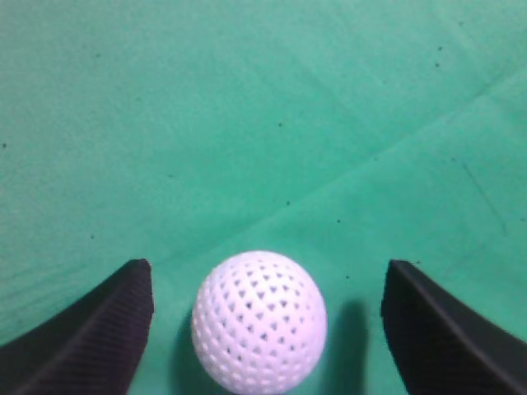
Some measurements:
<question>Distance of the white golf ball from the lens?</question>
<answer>About 104mm</answer>
